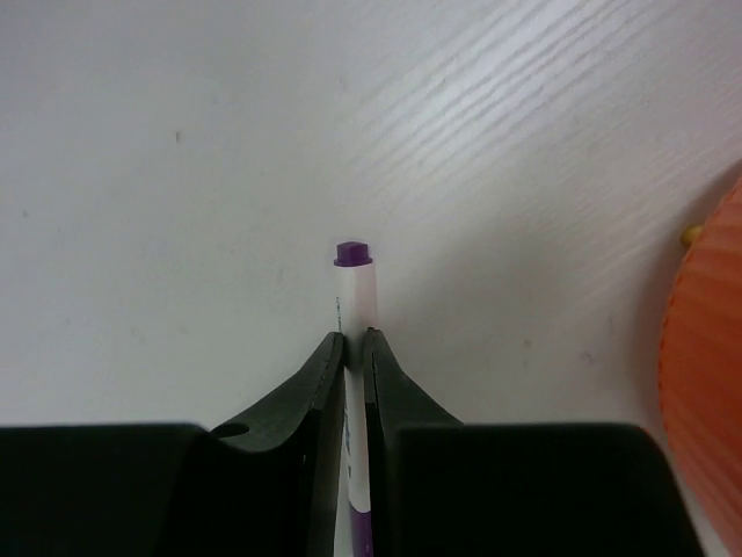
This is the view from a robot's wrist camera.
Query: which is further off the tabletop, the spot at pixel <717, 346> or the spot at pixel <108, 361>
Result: the spot at pixel <717, 346>
